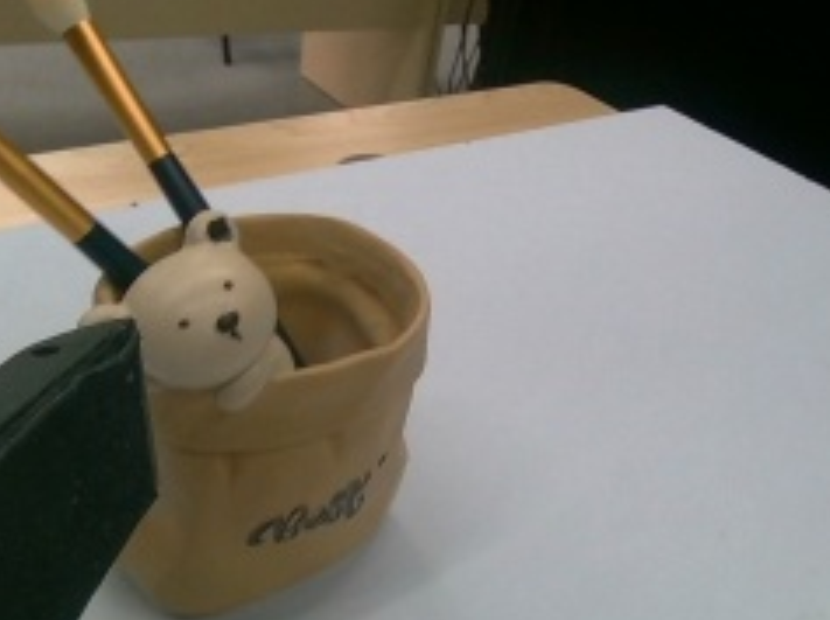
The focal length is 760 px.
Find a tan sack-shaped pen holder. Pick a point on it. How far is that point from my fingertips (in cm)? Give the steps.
Where the fingertips would meet: pixel (515, 349), depth ≈ 11.2 cm
Tan sack-shaped pen holder: pixel (281, 471), depth ≈ 16.7 cm
Ahead = object depth - fingertip depth = 16.7 - 11.2 = 5.5 cm
Right of the fingertips ≈ -4.6 cm
Down from the fingertips ≈ 2.8 cm
Total distance = sqrt(ahead^2 + right^2 + down^2) = sqrt(5.5^2 + (-4.6)^2 + 2.8^2) = 7.7 cm
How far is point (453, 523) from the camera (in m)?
0.23
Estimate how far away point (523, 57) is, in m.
1.43
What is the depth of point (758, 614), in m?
0.22
